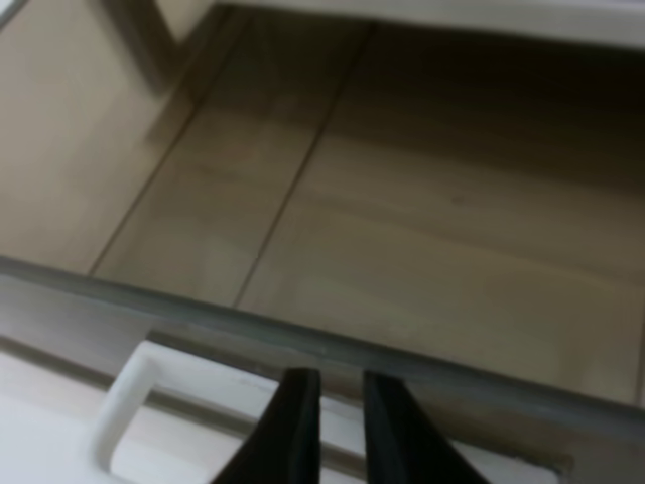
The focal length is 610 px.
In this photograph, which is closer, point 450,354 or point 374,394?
point 374,394

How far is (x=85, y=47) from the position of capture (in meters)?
0.231

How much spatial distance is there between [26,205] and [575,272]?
19.8 cm

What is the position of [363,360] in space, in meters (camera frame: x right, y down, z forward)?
(0.007, 0.020, 0.107)

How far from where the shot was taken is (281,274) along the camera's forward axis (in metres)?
0.229

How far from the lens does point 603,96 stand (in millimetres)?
240

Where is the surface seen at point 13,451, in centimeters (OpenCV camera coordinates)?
(-10.6, 7.1, 21.1)

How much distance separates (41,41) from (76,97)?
0.026 m

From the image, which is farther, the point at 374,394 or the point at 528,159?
the point at 528,159

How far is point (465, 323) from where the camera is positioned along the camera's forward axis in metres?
0.205

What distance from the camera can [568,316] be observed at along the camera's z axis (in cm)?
19.9

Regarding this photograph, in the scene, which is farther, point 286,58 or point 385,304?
point 286,58

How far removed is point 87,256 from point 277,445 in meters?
0.187

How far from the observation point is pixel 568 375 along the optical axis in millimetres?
189

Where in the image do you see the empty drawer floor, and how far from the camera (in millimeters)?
(403,232), 228 millimeters

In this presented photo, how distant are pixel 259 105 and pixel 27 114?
0.096m

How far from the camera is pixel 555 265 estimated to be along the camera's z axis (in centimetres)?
20.9

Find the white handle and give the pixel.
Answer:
(136, 387)

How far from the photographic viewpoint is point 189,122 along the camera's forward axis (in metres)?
0.279
